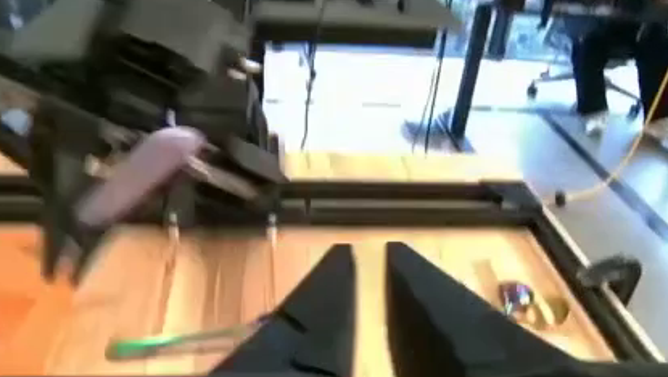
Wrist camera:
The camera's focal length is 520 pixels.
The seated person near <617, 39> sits 2.734m from the camera.
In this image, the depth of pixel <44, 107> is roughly 0.229m.
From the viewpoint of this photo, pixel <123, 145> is 0.260m away.
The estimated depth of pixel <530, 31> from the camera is 3.343m.
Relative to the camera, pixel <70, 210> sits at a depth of 0.232m.
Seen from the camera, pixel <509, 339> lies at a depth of 0.066m.
